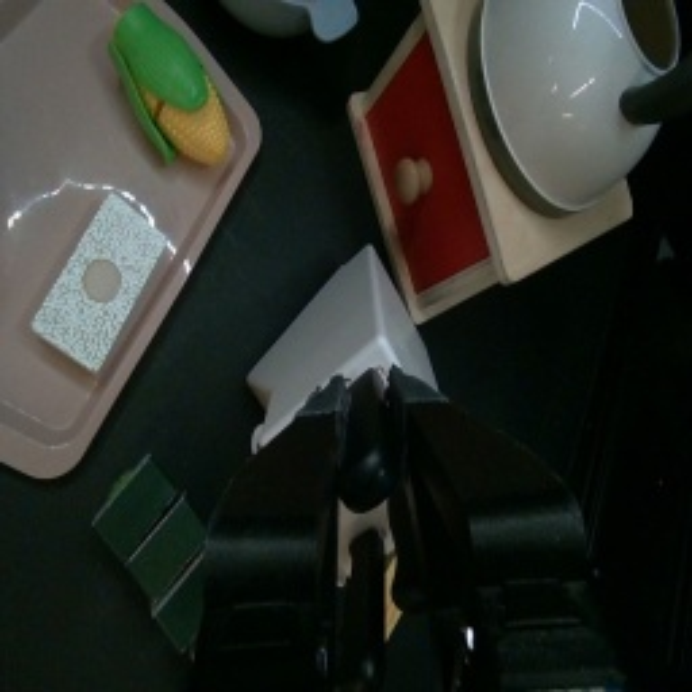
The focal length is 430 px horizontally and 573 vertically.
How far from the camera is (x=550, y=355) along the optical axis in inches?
16.24

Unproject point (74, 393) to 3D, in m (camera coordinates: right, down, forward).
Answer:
(-0.145, 0.018, 0.224)

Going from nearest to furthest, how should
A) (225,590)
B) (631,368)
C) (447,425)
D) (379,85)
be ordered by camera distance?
(225,590)
(447,425)
(379,85)
(631,368)

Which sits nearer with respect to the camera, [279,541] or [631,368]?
[279,541]

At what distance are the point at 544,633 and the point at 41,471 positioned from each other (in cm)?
23.4

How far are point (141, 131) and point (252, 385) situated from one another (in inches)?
5.19

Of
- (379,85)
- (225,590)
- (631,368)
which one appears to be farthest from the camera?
(631,368)

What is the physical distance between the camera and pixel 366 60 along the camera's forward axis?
34.5 centimetres

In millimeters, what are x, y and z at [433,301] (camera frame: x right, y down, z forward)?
(66, -25, 316)

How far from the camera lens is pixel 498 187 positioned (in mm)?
258

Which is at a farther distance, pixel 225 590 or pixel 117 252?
pixel 117 252

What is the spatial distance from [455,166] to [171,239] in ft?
0.59

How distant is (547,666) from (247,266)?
246 mm

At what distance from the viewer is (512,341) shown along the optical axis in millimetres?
392

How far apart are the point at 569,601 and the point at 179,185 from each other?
0.26m

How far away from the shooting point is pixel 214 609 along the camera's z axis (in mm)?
71

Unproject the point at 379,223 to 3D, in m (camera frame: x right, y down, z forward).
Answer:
(0.027, -0.073, 0.332)

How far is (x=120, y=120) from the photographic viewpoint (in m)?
0.25

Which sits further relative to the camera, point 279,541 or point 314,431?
point 314,431

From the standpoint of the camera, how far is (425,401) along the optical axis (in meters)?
0.12

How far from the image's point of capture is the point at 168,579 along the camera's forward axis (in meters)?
0.21

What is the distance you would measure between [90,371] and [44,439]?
0.108 ft

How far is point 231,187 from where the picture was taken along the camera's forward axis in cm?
26.9
